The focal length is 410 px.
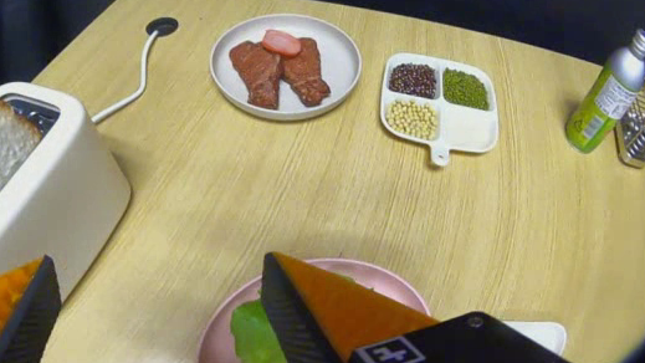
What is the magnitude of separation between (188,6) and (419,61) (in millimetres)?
419

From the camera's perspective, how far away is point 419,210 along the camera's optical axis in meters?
0.45

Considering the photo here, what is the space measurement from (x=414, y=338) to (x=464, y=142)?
0.43 metres

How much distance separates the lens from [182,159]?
455 mm

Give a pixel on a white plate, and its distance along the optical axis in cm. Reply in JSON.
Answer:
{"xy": [333, 56], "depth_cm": 56.4}

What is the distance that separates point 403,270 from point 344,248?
0.07 m

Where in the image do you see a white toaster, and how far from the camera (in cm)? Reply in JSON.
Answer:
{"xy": [16, 204], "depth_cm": 22.6}

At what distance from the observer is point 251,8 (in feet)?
2.09

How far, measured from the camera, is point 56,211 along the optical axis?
273 mm

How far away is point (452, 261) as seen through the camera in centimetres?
41.7

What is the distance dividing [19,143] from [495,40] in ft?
2.31

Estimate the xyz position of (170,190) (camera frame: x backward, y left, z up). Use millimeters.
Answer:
(-431, 166, -14)

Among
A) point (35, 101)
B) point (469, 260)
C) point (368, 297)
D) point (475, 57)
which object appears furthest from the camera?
point (475, 57)

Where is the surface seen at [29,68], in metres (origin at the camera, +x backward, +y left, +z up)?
(-0.804, 0.739, 0.315)

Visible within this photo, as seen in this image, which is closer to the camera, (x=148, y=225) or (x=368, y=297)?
(x=368, y=297)

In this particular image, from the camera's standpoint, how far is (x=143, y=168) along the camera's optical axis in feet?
1.45

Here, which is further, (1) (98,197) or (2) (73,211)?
(1) (98,197)

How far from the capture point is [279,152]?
476 mm

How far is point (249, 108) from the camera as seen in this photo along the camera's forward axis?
0.49m

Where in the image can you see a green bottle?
(607,95)
